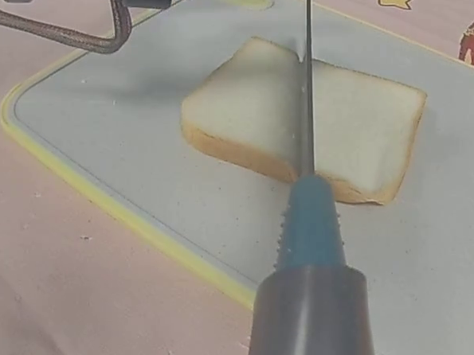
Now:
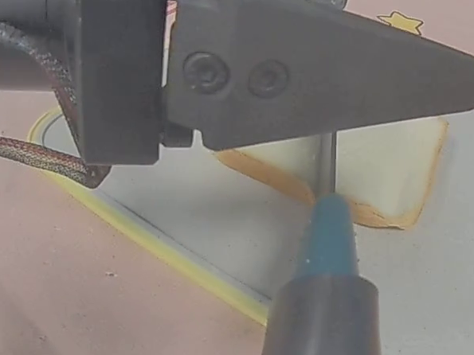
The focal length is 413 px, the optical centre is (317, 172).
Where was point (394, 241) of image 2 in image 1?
[370, 216]
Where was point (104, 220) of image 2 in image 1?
[81, 193]
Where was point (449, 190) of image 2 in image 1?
[430, 158]
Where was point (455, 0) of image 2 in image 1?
out of view
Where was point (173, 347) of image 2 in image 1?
[142, 308]
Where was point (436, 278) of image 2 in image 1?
[411, 244]
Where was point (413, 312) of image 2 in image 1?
[386, 277]
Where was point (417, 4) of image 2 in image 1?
out of view
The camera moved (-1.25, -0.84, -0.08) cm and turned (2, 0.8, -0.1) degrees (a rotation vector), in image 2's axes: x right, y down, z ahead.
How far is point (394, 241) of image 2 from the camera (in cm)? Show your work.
In image 1: (370, 216)
Lens distortion: small
Without the rotation = (370, 216) rotated by (-2, -0.8, 0.1) degrees = (364, 231)
Disparity in x = 364 - 394 = -30 px
Pixels from centre = 364 - 317 = 47 px
Depth = (focal length · move right - pixels from centre · move ahead) / disparity = (413 · (-1.25) - 47 · (-0.08)) / (-30) = (-516.25 - (-3.76)) / (-30) = -512.49 / (-30) = 17.1 cm
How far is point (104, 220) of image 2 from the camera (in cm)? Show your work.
In image 1: (81, 193)
Lens distortion: too large to triangulate
Estimated depth ≈ 15.5 cm
